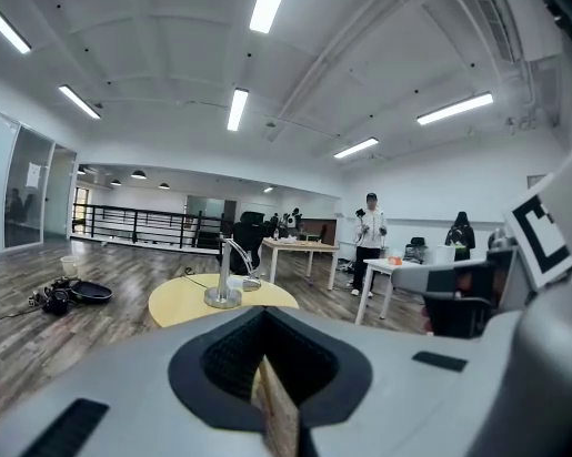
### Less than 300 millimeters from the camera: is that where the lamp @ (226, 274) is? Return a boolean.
false

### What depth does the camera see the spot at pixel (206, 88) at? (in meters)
2.545 meters

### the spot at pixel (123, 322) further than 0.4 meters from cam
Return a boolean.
true

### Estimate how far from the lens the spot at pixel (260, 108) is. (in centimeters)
320.4 centimeters

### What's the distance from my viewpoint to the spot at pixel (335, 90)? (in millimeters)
2469 millimeters

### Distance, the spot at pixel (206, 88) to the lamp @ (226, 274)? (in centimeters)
386.8 centimeters

